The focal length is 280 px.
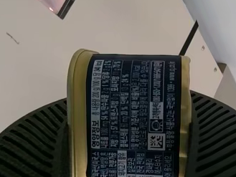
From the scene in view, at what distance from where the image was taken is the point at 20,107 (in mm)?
458

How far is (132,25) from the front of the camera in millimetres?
587

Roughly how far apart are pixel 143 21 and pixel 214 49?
40.1cm

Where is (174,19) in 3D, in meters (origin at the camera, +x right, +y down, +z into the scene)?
(0.140, -0.170, 0.684)

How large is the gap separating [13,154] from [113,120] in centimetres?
3.6

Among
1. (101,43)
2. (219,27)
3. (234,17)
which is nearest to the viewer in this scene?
(101,43)

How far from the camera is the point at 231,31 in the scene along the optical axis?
2.560ft

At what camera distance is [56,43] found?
0.476m

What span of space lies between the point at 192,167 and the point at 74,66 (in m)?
0.059

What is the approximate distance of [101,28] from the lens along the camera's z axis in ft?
1.749

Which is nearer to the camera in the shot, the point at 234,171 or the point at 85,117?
the point at 234,171

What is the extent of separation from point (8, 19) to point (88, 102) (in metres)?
0.349

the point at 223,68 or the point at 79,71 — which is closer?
the point at 79,71

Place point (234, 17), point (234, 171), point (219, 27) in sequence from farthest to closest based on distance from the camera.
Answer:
point (219, 27), point (234, 17), point (234, 171)

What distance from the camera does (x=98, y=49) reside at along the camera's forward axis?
538 millimetres

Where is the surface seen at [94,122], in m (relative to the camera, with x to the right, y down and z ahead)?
(-0.009, 0.013, 0.110)

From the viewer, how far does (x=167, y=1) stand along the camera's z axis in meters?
0.650

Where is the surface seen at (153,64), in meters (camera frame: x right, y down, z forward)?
(0.014, -0.010, 0.109)

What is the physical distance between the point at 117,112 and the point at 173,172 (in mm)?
32

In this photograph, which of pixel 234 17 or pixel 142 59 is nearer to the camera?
pixel 142 59

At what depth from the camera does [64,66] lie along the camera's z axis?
0.496m

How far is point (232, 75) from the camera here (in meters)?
1.005
